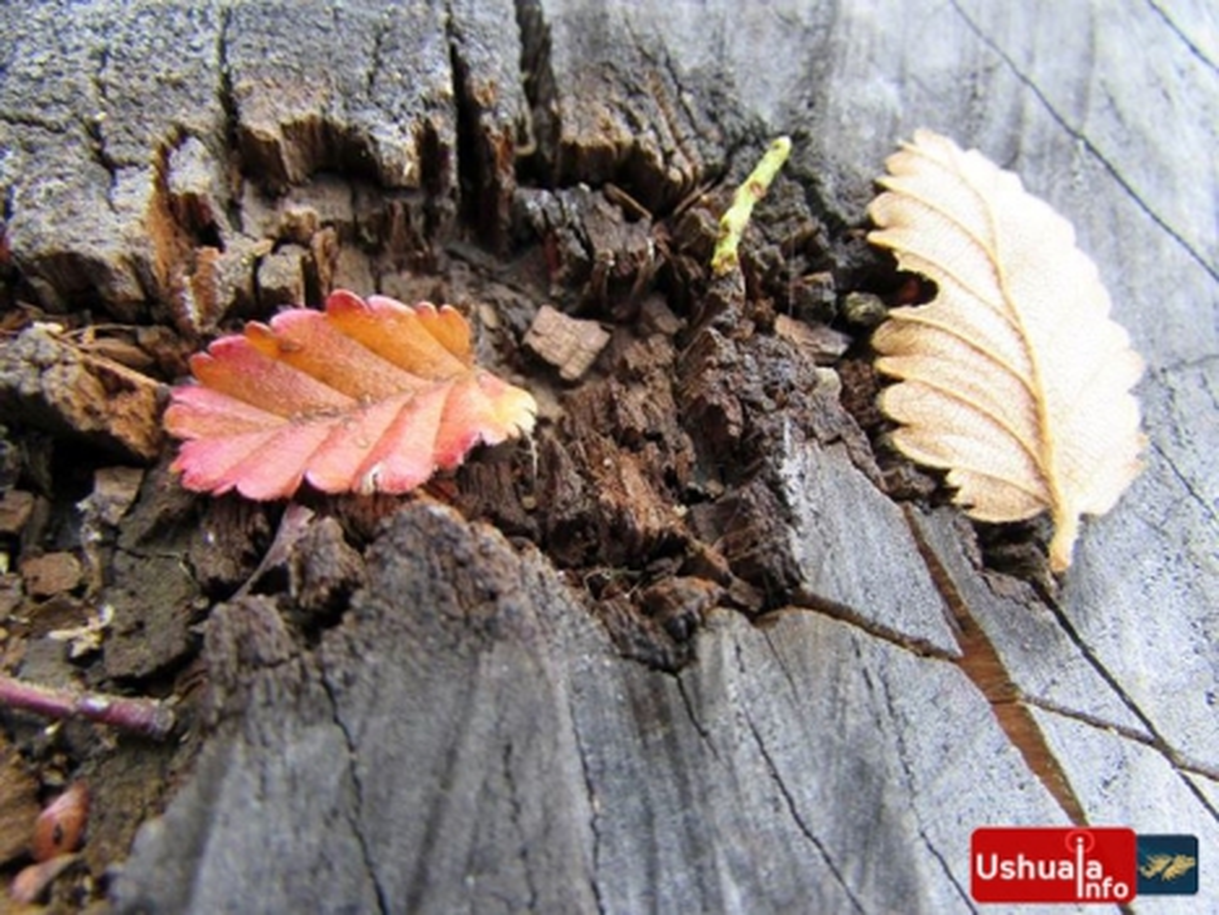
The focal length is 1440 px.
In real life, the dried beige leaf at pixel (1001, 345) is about 31 mm long.
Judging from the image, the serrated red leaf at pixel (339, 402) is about 22 mm long.
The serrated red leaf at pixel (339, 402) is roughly 12 mm across.
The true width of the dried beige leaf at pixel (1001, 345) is 16 mm.
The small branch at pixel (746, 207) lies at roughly 100 mm from the camera.
